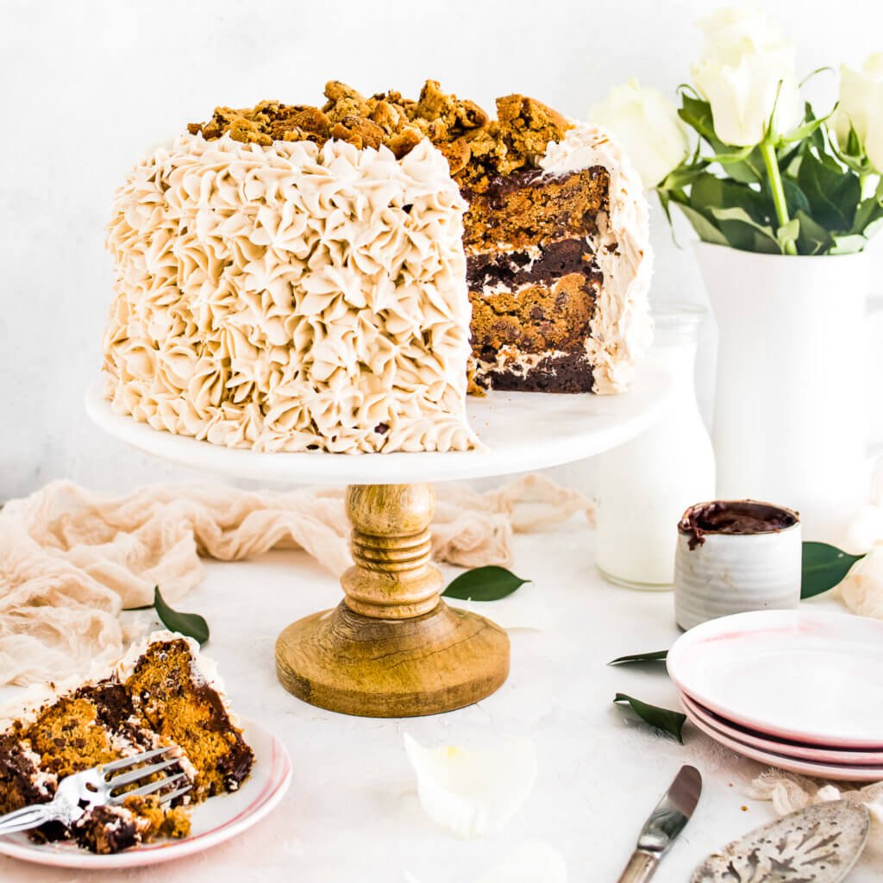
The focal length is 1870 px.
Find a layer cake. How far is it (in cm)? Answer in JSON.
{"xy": [373, 270], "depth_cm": 82.6}
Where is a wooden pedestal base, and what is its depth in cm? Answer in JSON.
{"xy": [391, 623], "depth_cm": 91.7}
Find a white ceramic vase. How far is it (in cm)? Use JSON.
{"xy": [793, 380], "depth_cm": 106.2}
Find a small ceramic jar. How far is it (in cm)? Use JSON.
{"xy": [735, 560], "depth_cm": 93.9}
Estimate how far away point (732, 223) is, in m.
1.082
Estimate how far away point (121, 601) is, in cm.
99.1
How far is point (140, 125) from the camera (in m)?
1.193
